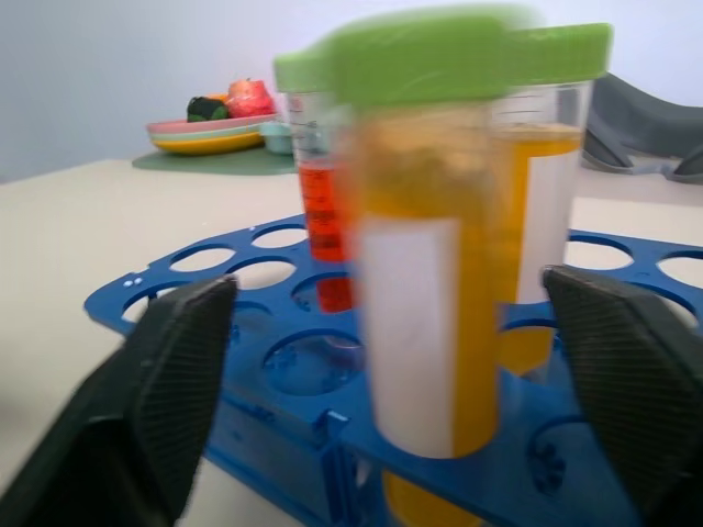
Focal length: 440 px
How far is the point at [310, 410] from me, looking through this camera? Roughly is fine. 4 inches
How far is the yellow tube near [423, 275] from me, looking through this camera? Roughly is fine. 3 inches
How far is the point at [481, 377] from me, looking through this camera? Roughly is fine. 3 inches
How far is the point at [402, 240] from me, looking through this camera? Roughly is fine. 3 inches
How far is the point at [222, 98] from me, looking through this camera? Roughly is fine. 26 inches
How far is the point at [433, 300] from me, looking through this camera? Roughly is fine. 3 inches
